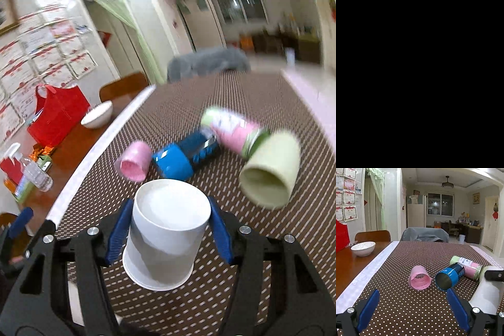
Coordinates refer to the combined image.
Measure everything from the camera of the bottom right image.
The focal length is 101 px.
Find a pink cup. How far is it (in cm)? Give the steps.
Location: (419, 278)
Edges: (409, 275), (431, 281)
Span in pixels = √((431 − 409)² + (281 − 275)²) = 23 px
Physical span ≈ 6.9 cm
Distance = focal length × physical span / span in pixels = 101 × 6.9 / 23 = 30.3 cm
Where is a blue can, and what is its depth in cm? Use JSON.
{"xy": [449, 278], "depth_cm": 27.6}
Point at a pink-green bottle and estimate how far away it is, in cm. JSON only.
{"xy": [467, 264], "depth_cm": 34.6}
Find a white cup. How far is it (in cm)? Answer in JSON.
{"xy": [488, 294], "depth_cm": 13.4}
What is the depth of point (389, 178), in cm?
176.6
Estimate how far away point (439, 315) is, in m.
0.224
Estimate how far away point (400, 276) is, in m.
0.384
